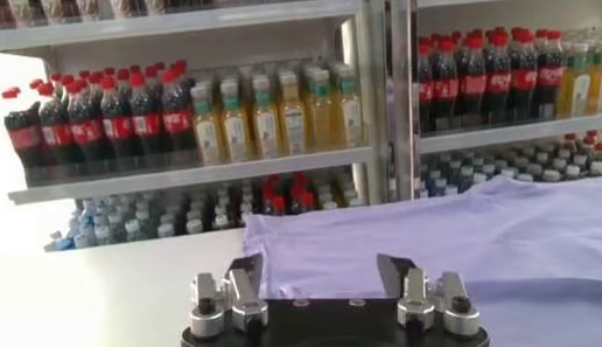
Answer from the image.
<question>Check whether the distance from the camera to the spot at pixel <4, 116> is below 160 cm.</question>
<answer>yes</answer>
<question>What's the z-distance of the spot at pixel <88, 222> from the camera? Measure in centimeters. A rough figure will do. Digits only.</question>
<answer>111</answer>
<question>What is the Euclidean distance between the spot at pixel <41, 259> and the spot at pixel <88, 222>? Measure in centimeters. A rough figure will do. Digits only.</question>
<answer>77</answer>
